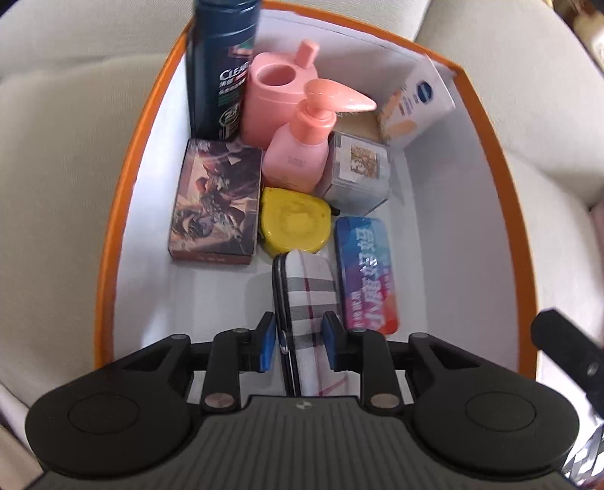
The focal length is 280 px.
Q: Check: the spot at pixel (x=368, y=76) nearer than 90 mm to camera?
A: no
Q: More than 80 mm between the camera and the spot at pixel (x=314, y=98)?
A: yes
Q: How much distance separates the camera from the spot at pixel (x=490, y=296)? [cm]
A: 15.5 cm
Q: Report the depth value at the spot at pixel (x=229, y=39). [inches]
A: 4.1 in
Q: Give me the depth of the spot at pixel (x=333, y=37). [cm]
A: 15.2 cm
